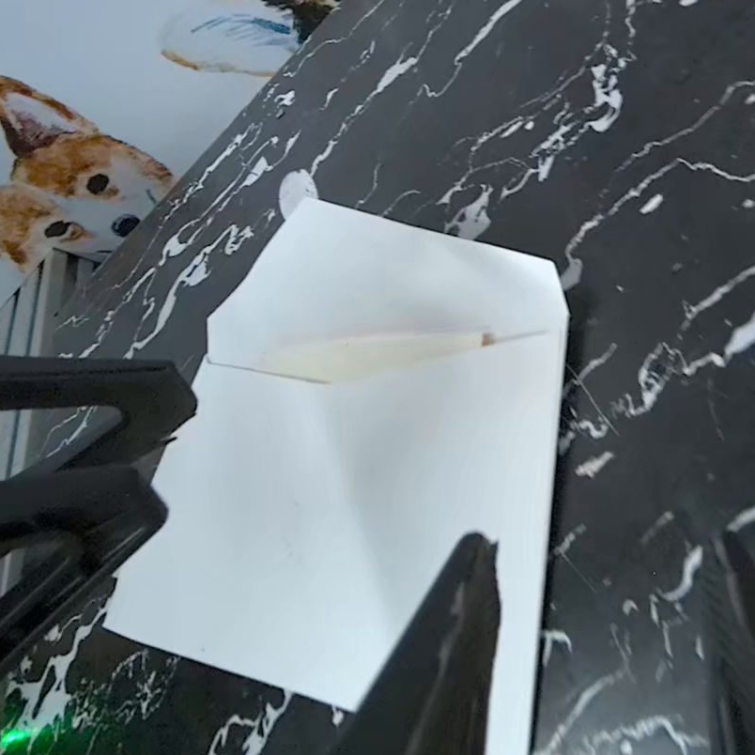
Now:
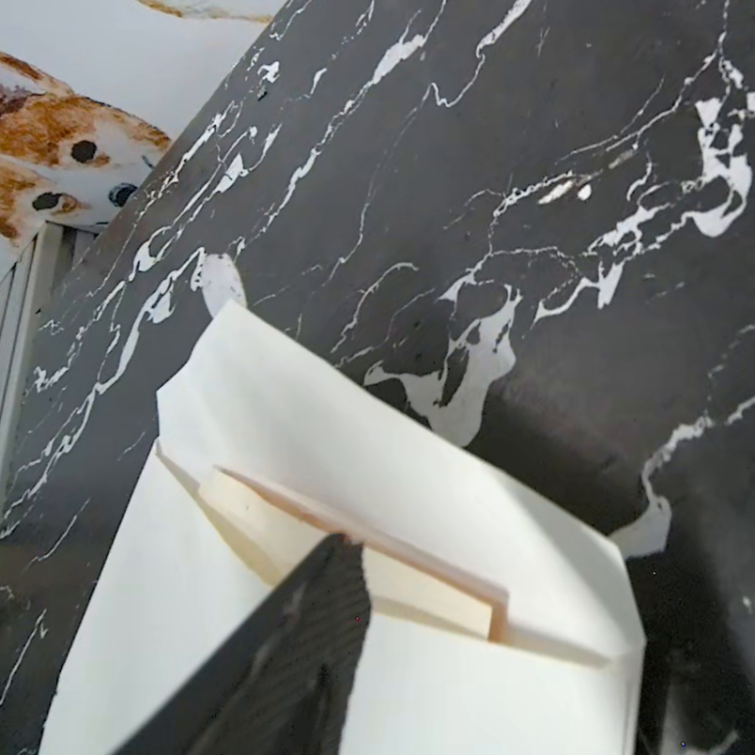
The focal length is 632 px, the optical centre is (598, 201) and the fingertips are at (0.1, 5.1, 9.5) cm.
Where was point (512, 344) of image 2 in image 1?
[487, 214]
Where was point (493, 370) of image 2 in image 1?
[476, 230]
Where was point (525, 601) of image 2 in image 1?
[501, 324]
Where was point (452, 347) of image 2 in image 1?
[448, 227]
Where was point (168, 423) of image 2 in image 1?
[216, 341]
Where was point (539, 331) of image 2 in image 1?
[504, 202]
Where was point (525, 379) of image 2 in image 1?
[496, 229]
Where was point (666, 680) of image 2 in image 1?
[582, 336]
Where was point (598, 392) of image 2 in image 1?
[540, 222]
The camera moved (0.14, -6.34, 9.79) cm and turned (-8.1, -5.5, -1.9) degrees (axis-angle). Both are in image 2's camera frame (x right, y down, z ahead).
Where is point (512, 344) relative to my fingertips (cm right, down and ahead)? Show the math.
Match in image 1: (487, 214)
Lens distortion: small
Without the rotation = (487, 214) rotated by (8.1, 5.5, 1.9) degrees = (549, 122)
Parallax in y = 122 - 344 = -222 px
Pixels from centre = 122 - 201 = -79 px
Depth = (focal length * move down - pixels from centre * move ahead) / parallax = (632 * (-6.34) - (-79) * 9.79) / (-222) = (-4006.88 - (-773.41)) / (-222) = -3233.47 / (-222) = 14.6 cm
Right of the camera ≈ -2.0 cm
Down from the camera ≈ 3.1 cm
From the fingertips = (right, down, depth) - fingertips = (-2.0, 3.1, 14.6) - (0.1, 5.1, 9.5) = (-2.1, -2.0, 5.1) cm
Between the fingers? no
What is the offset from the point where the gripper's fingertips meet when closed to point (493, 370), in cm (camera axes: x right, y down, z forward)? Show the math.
Match in image 1: (476, 230)
Lens distortion: small
Without the rotation = (476, 230) rotated by (8.1, 5.5, 1.9) degrees = (538, 138)
Parallax in y = 138 - 370 = -232 px
Pixels from centre = 138 - 201 = -63 px
Depth = (focal length * move down - pixels from centre * move ahead) / parallax = (632 * (-6.34) - (-63) * 9.79) / (-232) = (-4006.88 - (-616.77)) / (-232) = -3390.11 / (-232) = 14.6 cm
Right of the camera ≈ -2.4 cm
Down from the camera ≈ 3.6 cm
From the fingertips = (right, down, depth) - fingertips = (-2.4, 3.6, 14.6) - (0.1, 5.1, 9.5) = (-2.5, -1.5, 5.1) cm
Between the fingers? no
